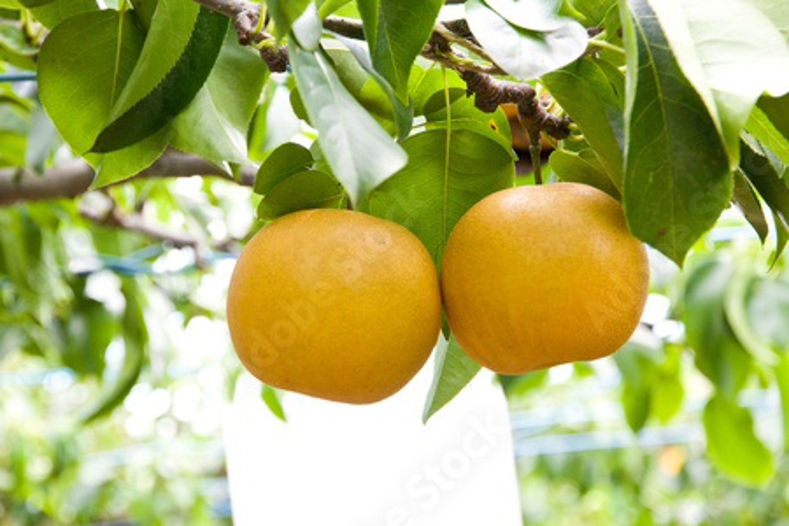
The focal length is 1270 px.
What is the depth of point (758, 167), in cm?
54.9
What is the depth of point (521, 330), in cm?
52.6
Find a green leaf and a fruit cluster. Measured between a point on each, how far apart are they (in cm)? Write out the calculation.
Green leaf: at (344, 127), depth: about 48.7 cm
Fruit cluster: at (398, 295), depth: about 52.1 cm
Difference across the image: about 6.8 cm
Depth difference = 52.1 - 48.7 = 3.4 cm
Straight-line distance = sqrt(difference across the image^2 + depth difference^2) = sqrt(6.8^2 + 3.4^2) = 7.6 cm
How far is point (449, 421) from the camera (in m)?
0.779
